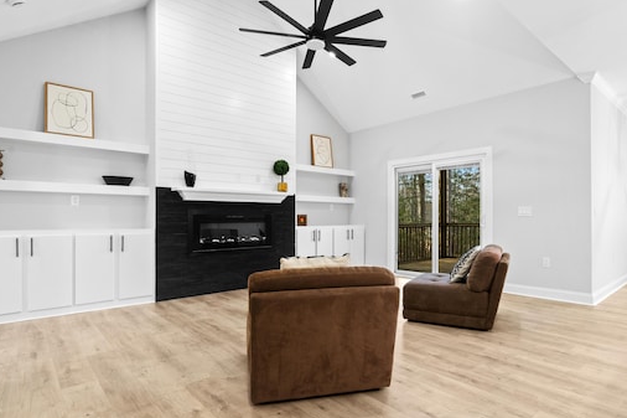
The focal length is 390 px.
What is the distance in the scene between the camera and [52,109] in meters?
4.88

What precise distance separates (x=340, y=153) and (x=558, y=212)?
4.18m

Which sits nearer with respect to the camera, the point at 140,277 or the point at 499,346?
the point at 499,346

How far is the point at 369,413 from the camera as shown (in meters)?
2.14

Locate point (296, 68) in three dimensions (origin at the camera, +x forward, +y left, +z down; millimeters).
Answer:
(7040, 278, -2473)

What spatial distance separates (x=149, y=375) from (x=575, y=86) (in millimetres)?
5599

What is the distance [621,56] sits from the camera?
440 centimetres

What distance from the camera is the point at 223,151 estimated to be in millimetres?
5848

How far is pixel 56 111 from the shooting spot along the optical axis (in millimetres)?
4899

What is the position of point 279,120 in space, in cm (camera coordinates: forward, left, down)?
(640, 53, -141)

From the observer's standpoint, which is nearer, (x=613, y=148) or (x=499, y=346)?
(x=499, y=346)

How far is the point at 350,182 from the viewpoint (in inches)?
317

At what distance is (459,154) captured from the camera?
19.8 feet

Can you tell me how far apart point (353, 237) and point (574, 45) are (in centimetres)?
453

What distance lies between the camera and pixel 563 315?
411 centimetres

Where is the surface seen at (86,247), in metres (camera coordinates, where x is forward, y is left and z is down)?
(4.68, 2.60, 0.45)

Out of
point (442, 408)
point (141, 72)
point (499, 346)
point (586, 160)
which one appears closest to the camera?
point (442, 408)

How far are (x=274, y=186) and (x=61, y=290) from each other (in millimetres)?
3109

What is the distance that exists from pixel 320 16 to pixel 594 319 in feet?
13.5

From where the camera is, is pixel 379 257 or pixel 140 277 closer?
pixel 140 277

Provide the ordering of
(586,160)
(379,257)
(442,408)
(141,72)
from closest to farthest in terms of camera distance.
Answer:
(442,408) < (586,160) < (141,72) < (379,257)

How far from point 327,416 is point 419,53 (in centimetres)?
514

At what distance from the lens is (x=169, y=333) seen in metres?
3.80
